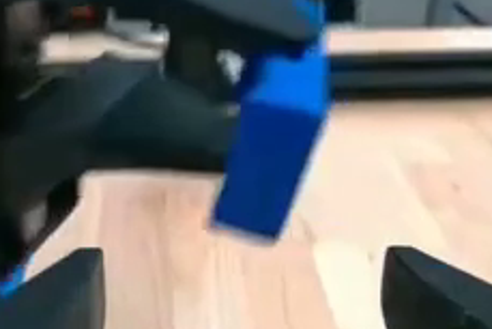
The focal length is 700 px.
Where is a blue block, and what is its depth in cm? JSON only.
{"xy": [284, 106], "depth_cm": 14.4}
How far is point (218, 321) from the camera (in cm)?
40.0
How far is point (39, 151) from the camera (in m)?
0.189
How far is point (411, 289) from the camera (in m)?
0.093
